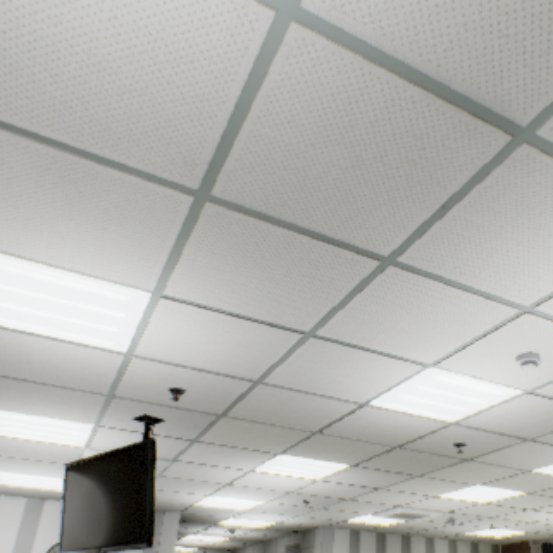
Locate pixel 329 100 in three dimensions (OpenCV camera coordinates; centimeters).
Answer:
(21, -64, 212)

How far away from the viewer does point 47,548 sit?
9.39 metres

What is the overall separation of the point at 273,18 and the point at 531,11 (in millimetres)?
815

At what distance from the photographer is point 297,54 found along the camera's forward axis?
1.99 metres

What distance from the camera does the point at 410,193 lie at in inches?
97.4

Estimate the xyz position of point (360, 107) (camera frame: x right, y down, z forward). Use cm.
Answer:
(33, -62, 213)

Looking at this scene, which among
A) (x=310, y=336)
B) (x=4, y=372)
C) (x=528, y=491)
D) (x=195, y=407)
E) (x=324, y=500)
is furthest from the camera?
(x=324, y=500)

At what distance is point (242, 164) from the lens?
8.06 ft

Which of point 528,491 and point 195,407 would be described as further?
point 528,491

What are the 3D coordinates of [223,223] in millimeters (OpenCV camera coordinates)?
(-239, -243, 2806)

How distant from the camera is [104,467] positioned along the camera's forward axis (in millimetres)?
5109

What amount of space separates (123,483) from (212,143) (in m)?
3.52

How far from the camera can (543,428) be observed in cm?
496

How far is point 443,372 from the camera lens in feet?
13.3

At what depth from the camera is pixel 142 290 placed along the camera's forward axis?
3457 mm

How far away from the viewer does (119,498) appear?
4785 mm

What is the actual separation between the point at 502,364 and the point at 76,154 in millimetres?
3037

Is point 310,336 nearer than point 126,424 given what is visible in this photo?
Yes

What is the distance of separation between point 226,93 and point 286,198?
586mm

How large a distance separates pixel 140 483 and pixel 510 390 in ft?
10.4

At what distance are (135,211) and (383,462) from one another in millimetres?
4852

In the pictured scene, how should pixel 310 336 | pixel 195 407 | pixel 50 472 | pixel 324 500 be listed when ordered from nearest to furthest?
pixel 310 336 < pixel 195 407 < pixel 50 472 < pixel 324 500

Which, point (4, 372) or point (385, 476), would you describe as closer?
point (4, 372)
